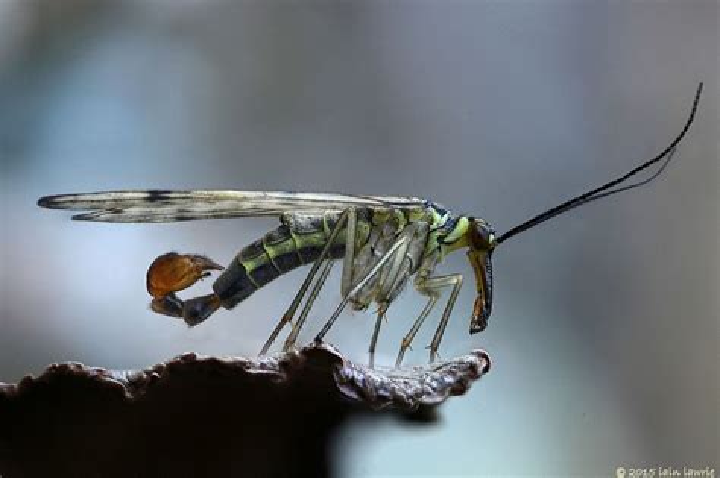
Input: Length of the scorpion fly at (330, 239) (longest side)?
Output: It's 0.022 m long.
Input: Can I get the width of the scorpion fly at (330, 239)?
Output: It's about 0.005 m across.
